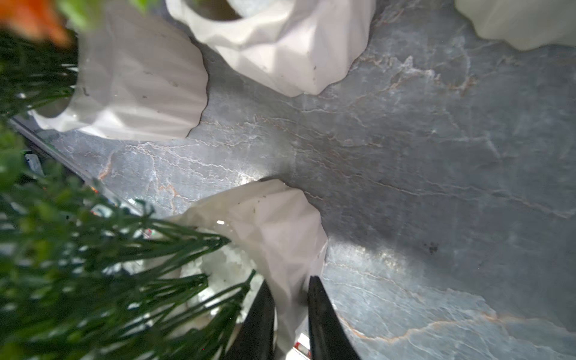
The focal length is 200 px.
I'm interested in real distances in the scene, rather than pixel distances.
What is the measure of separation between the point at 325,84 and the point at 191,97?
0.349ft

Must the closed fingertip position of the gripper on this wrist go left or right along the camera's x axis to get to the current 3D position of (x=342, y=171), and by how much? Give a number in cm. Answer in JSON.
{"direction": "right", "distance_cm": 3.7}

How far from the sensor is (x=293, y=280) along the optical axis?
0.088 metres

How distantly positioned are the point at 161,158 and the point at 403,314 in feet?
0.791

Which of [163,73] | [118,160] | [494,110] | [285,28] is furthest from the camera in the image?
[118,160]

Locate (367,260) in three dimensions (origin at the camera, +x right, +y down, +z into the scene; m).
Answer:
(0.055, 0.056, 0.142)

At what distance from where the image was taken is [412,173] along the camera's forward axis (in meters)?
0.127

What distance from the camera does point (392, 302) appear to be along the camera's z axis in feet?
0.457

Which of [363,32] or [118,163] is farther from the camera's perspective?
[118,163]

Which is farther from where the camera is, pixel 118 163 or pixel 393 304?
pixel 118 163

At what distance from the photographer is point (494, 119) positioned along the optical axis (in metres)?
0.111

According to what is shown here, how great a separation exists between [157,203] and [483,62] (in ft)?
0.913

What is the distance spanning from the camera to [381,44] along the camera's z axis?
0.413 ft

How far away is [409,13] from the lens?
4.69 inches

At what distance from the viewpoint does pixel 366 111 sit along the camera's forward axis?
13.3 centimetres

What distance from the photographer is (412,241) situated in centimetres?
13.1

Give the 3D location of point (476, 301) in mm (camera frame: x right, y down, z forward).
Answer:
(113, 72, 122)

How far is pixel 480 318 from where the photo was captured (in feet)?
0.402

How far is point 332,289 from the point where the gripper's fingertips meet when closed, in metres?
0.073

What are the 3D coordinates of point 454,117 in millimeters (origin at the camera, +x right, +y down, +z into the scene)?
(96, -31, 117)

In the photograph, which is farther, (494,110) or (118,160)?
(118,160)

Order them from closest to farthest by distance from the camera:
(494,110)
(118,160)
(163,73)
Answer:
(494,110)
(163,73)
(118,160)

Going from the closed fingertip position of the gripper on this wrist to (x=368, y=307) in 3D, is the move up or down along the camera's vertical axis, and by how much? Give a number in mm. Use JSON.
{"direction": "down", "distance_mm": 38}

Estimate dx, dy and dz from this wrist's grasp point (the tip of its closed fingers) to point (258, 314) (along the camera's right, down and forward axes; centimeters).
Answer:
(-1.2, -0.5, -2.5)

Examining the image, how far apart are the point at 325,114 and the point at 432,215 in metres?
0.091

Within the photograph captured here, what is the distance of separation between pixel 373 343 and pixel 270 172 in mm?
140

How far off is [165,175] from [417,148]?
0.721ft
